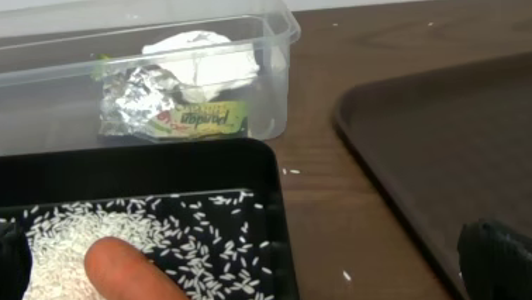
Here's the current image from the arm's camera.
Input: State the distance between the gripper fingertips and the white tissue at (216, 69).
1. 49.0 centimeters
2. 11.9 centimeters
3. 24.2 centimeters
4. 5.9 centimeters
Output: 3
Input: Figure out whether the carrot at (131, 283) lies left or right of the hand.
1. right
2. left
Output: 2
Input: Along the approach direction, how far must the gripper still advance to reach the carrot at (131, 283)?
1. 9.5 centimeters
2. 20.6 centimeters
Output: 1
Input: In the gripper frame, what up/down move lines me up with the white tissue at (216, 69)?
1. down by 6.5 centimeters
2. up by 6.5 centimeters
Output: 1
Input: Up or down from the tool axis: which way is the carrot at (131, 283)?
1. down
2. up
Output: 1
